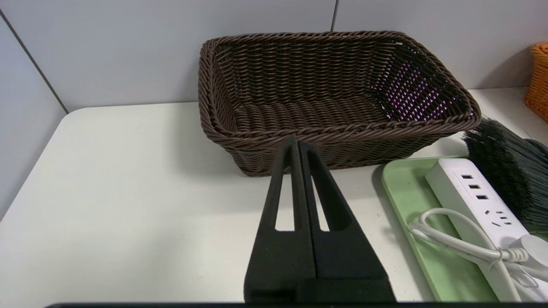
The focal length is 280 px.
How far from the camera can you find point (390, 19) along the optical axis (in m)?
0.386

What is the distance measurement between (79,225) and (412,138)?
0.367m

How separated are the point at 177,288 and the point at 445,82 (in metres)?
0.370

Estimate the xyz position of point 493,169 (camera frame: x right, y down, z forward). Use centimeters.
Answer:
(25.8, 1.5, 32.0)

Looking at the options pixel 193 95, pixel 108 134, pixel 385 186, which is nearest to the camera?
pixel 385 186

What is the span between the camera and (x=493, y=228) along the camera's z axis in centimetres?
26.6

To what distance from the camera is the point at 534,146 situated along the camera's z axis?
12.94 inches

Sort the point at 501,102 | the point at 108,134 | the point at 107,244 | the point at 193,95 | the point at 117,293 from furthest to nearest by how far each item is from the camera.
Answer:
the point at 501,102, the point at 193,95, the point at 108,134, the point at 107,244, the point at 117,293

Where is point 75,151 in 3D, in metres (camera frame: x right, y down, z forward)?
(-0.266, -0.007, 0.367)

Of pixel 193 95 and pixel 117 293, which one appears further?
pixel 193 95

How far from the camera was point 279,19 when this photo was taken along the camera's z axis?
36.9cm

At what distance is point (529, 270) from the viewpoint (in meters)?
0.229

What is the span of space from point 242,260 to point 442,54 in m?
0.433

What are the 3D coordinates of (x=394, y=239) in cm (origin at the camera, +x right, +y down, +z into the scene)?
(13.1, 9.0, 29.6)

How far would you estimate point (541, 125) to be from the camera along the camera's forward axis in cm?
43.4

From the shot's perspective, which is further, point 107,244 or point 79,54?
point 79,54

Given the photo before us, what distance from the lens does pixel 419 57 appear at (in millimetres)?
368

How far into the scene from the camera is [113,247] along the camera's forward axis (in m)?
0.280

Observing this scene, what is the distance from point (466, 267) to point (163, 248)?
306 mm

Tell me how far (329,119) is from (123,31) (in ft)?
0.991

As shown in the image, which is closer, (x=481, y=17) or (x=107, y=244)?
(x=107, y=244)

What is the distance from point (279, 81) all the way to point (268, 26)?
78 millimetres

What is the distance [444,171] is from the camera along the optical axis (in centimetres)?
31.6
